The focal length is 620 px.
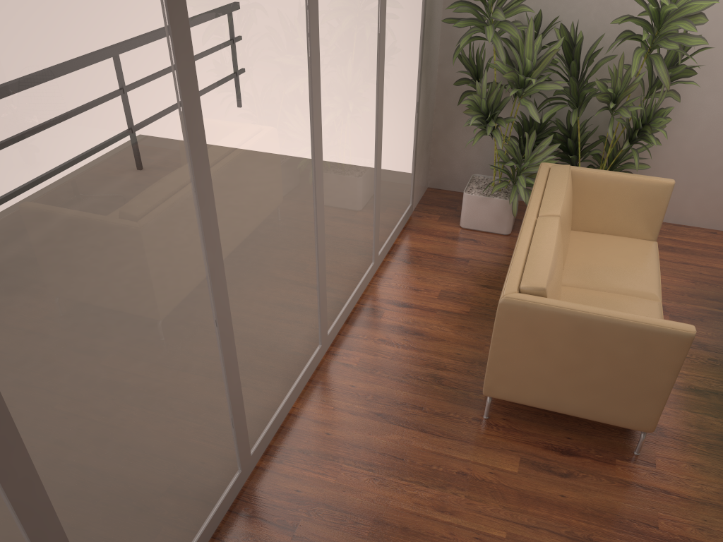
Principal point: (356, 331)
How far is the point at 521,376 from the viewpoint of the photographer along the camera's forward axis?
3163 mm

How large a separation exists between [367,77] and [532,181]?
1.77 metres

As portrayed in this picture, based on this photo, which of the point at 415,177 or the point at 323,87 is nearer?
the point at 323,87

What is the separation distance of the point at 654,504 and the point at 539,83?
9.23 feet

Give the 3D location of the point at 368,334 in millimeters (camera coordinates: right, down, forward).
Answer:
(72, 17, 4019)

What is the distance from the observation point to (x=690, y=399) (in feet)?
11.7

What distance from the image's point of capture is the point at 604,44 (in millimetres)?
4695

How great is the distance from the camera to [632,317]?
282 cm

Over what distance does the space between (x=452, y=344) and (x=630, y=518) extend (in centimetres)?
146

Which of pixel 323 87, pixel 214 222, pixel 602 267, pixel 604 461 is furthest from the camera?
pixel 602 267

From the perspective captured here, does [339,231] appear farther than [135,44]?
Yes

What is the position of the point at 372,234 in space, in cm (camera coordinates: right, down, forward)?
(11, -67, 431)

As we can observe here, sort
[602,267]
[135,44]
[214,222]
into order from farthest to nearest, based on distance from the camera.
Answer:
[602,267] > [214,222] > [135,44]

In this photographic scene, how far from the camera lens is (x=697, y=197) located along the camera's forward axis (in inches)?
201

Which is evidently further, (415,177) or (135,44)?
(415,177)

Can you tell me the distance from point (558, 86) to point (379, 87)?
1263 mm

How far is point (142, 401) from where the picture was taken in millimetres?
2058

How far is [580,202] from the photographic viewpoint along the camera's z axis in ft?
13.9

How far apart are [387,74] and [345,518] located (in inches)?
106

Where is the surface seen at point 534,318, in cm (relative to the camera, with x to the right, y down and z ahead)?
(84, -6, 295)

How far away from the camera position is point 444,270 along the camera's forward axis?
4651 millimetres

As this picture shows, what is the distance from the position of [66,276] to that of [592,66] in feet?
14.8

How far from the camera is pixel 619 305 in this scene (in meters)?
3.56
